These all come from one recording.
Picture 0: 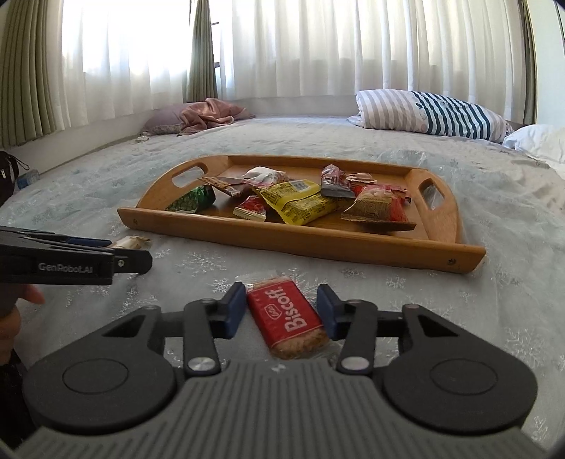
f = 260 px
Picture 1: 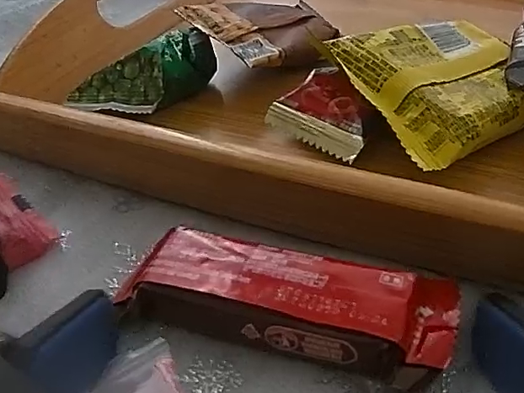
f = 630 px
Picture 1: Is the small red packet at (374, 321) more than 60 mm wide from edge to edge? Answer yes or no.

no

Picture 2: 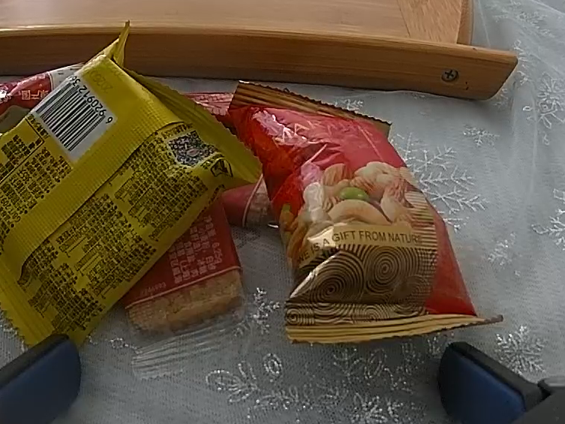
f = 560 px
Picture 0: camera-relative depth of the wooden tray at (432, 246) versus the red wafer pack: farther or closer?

farther

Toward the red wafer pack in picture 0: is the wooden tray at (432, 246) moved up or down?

down

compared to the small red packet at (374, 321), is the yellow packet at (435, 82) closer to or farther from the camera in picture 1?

farther

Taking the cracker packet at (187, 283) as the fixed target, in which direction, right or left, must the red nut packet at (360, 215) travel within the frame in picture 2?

left

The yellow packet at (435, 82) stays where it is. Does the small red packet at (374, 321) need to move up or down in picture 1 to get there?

up

